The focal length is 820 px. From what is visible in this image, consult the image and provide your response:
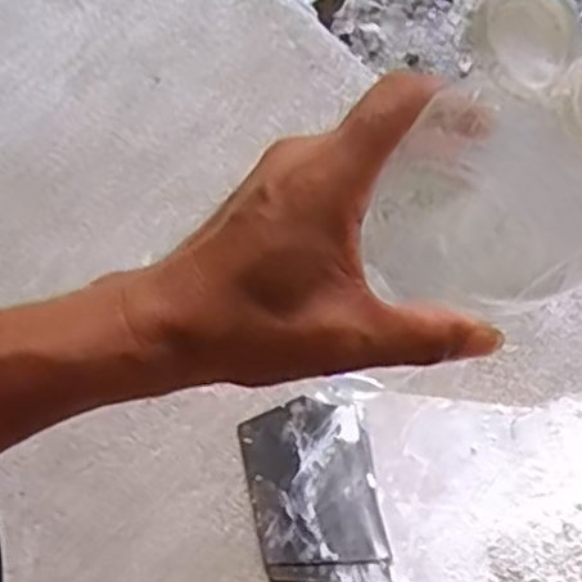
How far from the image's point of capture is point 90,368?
0.288 metres

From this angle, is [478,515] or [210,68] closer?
[478,515]

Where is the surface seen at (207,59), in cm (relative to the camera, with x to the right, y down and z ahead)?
(-7.8, -21.7, 79.4)

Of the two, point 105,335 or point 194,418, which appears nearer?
point 105,335

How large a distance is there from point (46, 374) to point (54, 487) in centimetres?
40.7

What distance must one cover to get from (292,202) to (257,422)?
0.418 m

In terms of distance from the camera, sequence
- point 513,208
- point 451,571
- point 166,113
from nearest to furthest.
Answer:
point 513,208
point 451,571
point 166,113

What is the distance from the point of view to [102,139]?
758mm

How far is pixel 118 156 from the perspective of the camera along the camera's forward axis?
29.66 inches

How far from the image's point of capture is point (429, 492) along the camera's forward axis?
65.1cm

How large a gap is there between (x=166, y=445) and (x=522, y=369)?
1.011ft

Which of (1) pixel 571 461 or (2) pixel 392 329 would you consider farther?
(1) pixel 571 461

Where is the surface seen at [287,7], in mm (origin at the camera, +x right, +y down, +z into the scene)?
(-3, -272, 811)

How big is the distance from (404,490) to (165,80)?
0.436 m

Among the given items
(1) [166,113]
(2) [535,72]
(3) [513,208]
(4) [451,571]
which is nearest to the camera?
(2) [535,72]

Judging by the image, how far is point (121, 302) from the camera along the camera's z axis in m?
0.297

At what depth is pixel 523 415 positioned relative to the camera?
673 mm

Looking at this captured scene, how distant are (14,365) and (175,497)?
0.394m

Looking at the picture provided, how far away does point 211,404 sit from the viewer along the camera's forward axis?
2.215 feet

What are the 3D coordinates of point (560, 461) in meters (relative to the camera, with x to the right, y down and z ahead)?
(0.222, 0.141, 0.657)

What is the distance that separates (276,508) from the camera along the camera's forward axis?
2.130ft

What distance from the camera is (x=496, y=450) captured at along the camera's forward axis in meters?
0.662

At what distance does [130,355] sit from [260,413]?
39.3 centimetres
